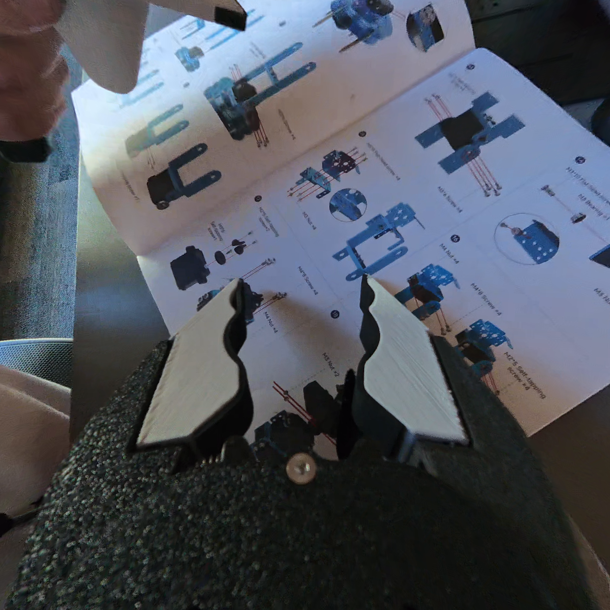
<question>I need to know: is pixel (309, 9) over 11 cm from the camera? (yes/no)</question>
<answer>Yes</answer>
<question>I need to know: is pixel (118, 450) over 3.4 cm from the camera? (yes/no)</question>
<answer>Yes</answer>
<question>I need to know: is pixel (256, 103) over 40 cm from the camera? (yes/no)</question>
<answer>No</answer>
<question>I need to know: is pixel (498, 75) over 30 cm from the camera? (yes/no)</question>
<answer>No</answer>
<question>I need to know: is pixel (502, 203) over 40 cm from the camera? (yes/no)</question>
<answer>No</answer>
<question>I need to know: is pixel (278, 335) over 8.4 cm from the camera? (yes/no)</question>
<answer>Yes</answer>
